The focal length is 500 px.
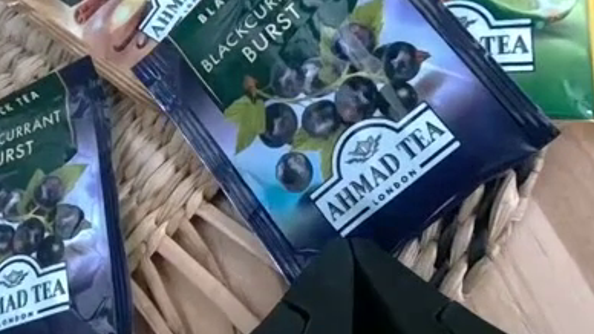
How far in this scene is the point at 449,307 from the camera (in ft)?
0.236

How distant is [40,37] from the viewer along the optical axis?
0.159 m

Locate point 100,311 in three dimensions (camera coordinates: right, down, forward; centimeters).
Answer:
(-4.9, 3.6, 12.4)

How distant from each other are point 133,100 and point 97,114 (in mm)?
11

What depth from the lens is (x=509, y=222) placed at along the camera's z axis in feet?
0.356

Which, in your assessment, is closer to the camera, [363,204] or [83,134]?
[363,204]

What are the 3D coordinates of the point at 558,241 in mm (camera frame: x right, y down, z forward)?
(56, 16, 105)

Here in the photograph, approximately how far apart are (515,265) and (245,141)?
0.067 meters

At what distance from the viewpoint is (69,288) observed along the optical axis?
127mm

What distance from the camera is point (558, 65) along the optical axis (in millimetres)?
105

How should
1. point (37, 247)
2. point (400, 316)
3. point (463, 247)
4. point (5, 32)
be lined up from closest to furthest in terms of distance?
point (400, 316) < point (463, 247) < point (37, 247) < point (5, 32)

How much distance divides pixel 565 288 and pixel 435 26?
6.2 cm

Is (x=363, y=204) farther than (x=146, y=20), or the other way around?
(x=146, y=20)

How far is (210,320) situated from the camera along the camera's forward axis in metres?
0.119

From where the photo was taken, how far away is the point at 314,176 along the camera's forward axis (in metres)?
0.113

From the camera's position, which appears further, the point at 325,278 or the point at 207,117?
the point at 207,117

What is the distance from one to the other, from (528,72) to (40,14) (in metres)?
0.142

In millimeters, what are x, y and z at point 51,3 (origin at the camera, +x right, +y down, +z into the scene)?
(-76, -51, 156)

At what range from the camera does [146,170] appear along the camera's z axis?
13.7 cm

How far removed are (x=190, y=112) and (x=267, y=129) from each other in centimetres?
2.2

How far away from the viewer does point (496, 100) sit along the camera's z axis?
0.103 metres

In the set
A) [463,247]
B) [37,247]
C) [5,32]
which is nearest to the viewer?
[463,247]
